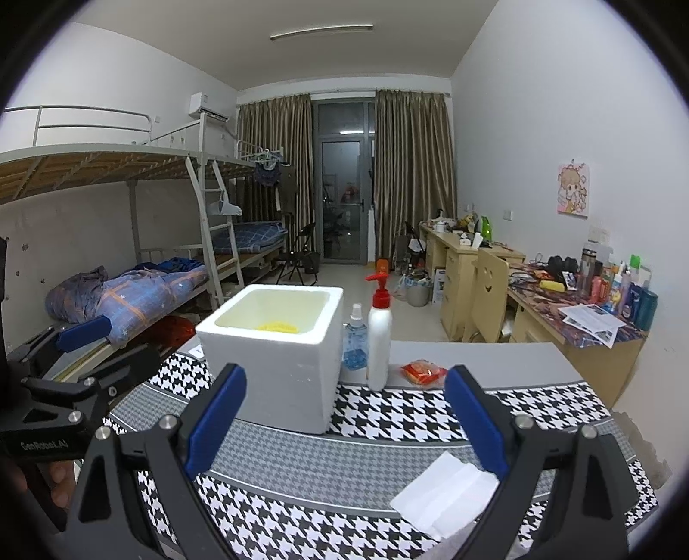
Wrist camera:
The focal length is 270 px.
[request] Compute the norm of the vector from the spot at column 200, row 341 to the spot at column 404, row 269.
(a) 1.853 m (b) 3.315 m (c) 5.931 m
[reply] (b) 3.315 m
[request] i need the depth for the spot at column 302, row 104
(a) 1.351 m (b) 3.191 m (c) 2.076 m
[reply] (b) 3.191 m
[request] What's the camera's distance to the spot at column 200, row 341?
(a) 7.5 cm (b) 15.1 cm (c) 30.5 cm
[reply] (c) 30.5 cm
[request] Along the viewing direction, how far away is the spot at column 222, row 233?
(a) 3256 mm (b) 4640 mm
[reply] (a) 3256 mm
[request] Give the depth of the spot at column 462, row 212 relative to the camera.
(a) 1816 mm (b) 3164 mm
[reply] (b) 3164 mm
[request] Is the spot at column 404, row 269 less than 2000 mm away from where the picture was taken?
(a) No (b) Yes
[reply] (a) No
